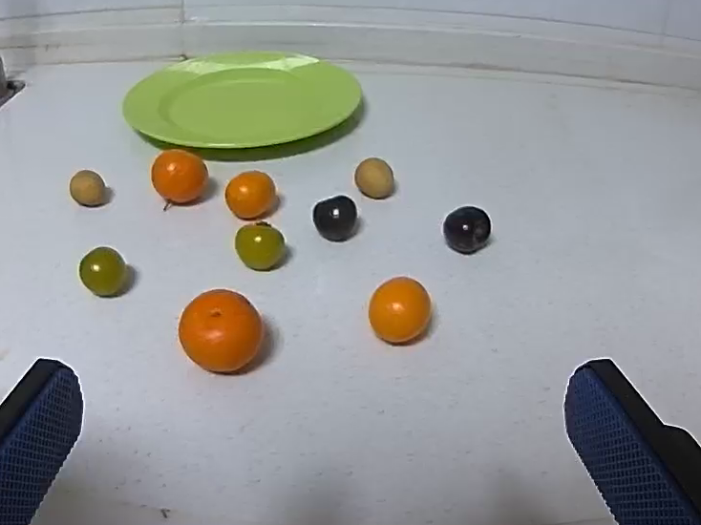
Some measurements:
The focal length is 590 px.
Question: Which edge of the photo, right or left, is the biggest orange @ [221, 329] nearer to?
Answer: Left

Question: Using pixel coordinates with the origin at the top-left corner, does the biggest orange @ [221, 329] have a smaller x value than the smaller orange @ [399, 310]?
Answer: Yes

